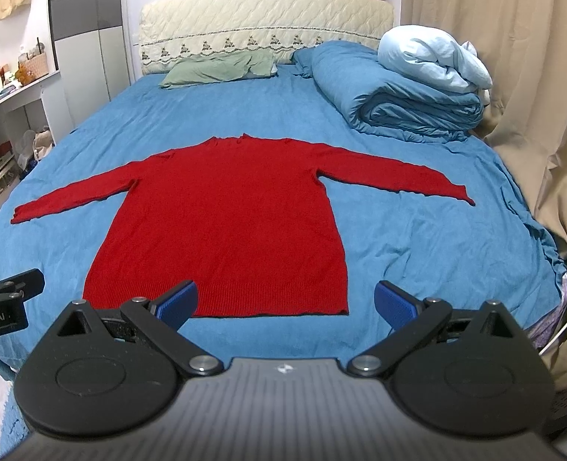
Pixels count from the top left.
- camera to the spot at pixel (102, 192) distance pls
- The camera is 561 millimetres from the spot at pixel (102, 192).
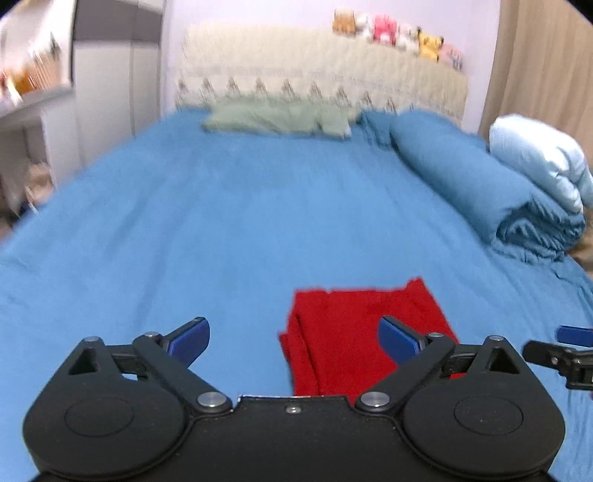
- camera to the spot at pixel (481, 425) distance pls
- The camera is 43 millimetres from the spot at pixel (481, 425).
